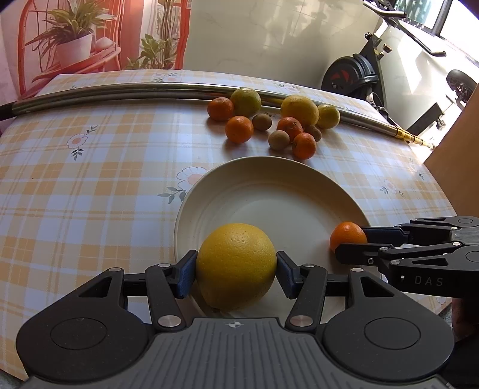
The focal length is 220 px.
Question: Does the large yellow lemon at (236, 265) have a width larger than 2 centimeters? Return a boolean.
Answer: true

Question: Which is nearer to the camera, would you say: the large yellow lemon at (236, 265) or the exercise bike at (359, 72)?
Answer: large yellow lemon

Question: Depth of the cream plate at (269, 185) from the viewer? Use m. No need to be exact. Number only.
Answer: 0.24

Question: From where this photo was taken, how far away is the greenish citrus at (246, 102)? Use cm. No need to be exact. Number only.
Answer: 30

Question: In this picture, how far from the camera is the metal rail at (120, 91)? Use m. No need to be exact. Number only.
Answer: 0.29

